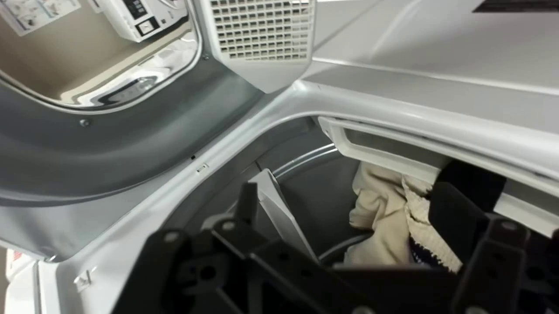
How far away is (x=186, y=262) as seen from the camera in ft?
0.348

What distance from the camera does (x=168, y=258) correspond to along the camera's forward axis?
98 mm

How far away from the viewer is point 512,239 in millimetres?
110

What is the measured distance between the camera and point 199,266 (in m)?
0.110

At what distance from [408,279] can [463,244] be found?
0.175ft

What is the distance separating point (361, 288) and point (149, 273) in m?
0.060

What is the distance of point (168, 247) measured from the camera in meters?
0.102

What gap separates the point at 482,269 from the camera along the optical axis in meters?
0.088

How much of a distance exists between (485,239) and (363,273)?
0.136ft

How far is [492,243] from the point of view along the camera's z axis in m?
0.100

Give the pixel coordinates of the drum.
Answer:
(314, 196)

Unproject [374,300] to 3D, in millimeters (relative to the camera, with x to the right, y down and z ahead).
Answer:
(24, 37, 84)

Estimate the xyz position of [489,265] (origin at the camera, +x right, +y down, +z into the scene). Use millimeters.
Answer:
(58, 30, 89)

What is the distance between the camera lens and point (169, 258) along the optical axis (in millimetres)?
97

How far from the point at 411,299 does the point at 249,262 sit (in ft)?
0.150
